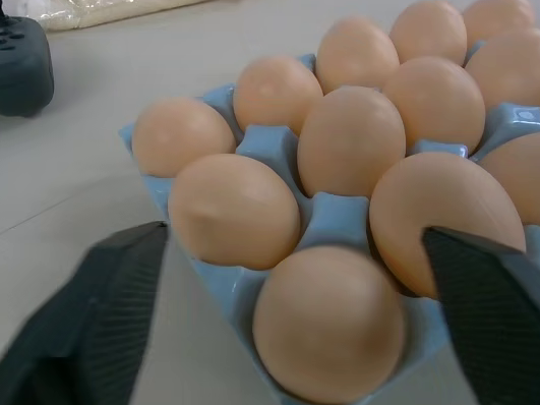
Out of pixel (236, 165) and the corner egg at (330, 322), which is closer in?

It looks like the corner egg at (330, 322) is nearer.

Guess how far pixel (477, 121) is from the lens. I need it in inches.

That's 6 inches.

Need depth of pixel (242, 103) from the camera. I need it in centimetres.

16 centimetres from the camera.

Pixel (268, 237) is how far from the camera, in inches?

Close to 5 inches.

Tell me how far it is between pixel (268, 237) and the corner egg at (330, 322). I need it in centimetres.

Just about 4 centimetres.

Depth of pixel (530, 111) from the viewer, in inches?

6 inches or so.

